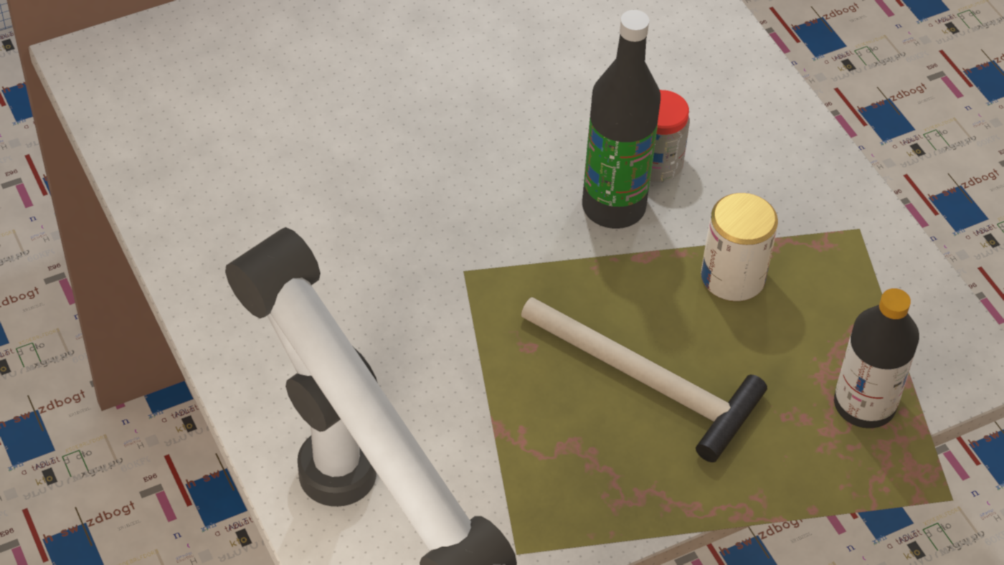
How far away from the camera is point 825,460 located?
216.2 centimetres

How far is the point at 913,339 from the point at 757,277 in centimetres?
22.8

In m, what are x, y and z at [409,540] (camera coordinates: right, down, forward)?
(-0.095, 0.266, 2.087)

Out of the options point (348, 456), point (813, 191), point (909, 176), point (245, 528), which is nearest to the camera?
point (348, 456)

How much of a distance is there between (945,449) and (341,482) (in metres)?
1.35

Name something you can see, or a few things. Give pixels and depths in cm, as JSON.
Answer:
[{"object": "can", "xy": [739, 247], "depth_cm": 220.9}]

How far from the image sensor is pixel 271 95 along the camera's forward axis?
8.083 ft

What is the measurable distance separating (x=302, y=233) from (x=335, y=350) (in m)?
0.43

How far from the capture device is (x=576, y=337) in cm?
222.6

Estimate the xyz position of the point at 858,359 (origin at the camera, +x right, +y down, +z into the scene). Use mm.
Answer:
(372, 80, 2113)

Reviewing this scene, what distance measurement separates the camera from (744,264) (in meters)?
2.23

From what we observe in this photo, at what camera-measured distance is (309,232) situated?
233.4 centimetres

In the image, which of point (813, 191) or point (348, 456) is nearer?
point (348, 456)

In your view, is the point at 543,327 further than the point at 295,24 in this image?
No

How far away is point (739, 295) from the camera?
227.7 centimetres

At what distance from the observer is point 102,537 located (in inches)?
117.67

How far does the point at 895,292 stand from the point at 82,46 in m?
1.06

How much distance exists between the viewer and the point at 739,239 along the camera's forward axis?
220.4cm
